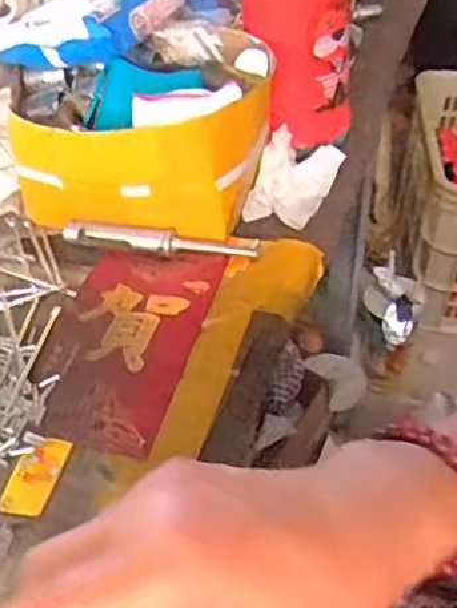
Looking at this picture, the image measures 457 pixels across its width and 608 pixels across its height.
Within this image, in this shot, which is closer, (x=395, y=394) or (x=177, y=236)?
(x=177, y=236)

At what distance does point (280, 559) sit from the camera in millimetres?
247

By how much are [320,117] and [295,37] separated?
0.243 feet

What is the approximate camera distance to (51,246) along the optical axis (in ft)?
1.72

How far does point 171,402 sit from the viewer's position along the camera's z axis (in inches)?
16.45

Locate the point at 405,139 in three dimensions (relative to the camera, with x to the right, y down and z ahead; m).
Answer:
(0.302, -0.283, 1.289)

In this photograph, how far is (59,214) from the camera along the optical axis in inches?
20.68

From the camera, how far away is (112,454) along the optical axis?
0.40m

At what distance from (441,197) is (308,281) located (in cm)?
63.4

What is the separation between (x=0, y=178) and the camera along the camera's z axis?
0.57m

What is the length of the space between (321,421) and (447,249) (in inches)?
16.39

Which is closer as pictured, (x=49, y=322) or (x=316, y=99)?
(x=49, y=322)

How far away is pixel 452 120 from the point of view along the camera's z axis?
4.376ft

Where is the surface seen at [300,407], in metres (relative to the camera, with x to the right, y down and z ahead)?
(0.080, 0.116, 0.858)

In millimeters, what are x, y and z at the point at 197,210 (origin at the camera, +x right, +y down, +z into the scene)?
(-20, -62, 494)

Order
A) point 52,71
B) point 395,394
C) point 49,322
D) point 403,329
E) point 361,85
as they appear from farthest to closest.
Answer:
1. point 395,394
2. point 403,329
3. point 361,85
4. point 52,71
5. point 49,322

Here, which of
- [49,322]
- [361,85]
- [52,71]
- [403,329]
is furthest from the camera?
[403,329]

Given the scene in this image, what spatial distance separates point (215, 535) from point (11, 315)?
269mm

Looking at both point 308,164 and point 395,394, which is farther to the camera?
point 395,394

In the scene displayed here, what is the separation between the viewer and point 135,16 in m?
0.51

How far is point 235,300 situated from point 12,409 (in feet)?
0.49

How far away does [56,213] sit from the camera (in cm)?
52.6

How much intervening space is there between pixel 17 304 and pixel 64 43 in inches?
6.79
